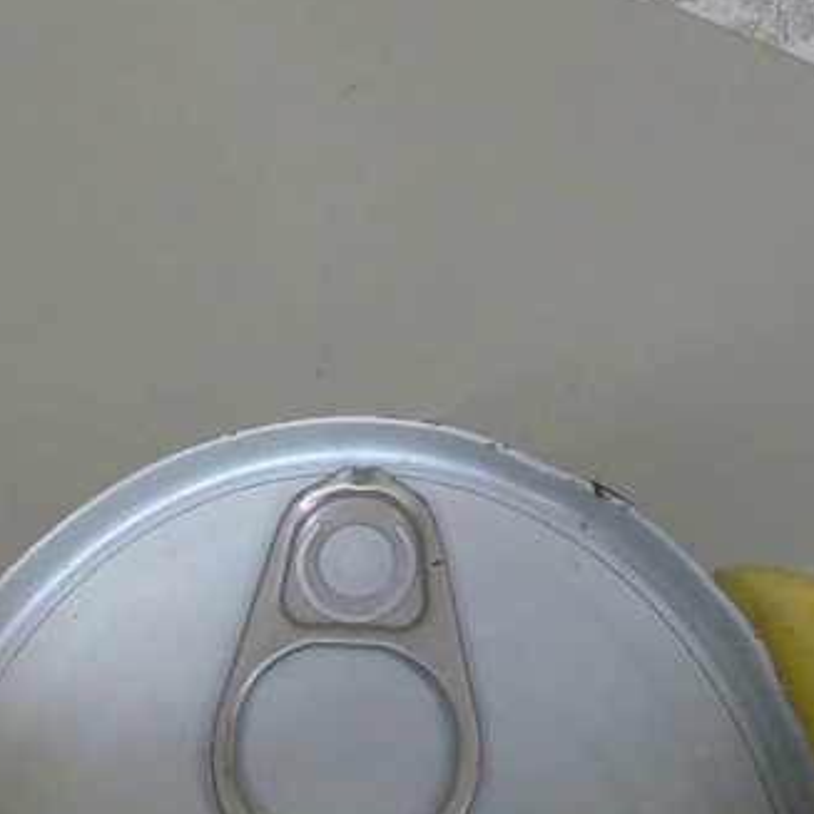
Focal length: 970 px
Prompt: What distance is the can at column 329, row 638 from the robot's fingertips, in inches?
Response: About 0.6 in.

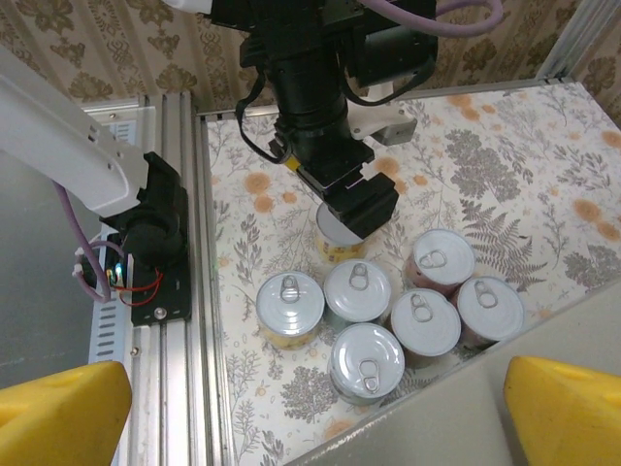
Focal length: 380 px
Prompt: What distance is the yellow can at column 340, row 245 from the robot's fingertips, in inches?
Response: About 14.3 in.

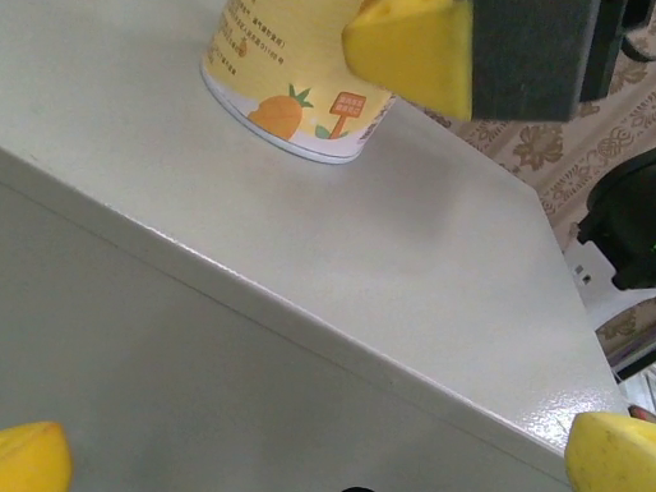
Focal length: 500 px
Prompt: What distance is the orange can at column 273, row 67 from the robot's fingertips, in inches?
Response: About 4.6 in.

